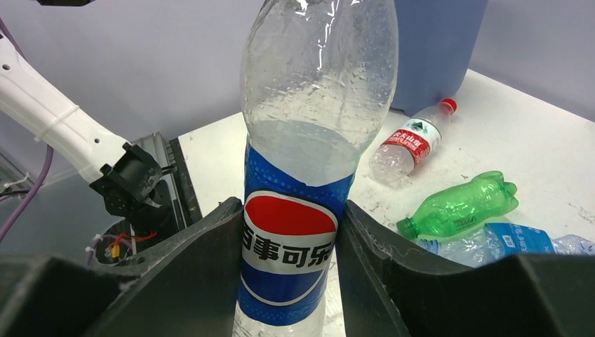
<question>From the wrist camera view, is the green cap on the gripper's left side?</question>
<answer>Nope</answer>
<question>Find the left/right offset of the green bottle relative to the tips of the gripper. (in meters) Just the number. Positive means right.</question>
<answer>0.218</answer>
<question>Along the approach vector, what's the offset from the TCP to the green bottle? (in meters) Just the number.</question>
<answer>0.136</answer>
